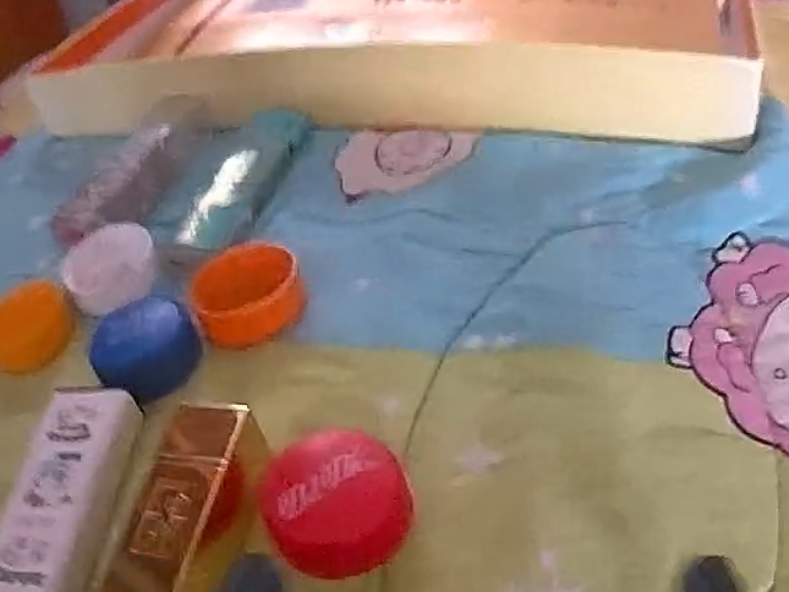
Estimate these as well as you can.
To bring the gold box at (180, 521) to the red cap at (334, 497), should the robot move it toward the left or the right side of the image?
right
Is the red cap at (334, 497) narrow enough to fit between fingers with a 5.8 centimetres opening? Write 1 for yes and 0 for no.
1
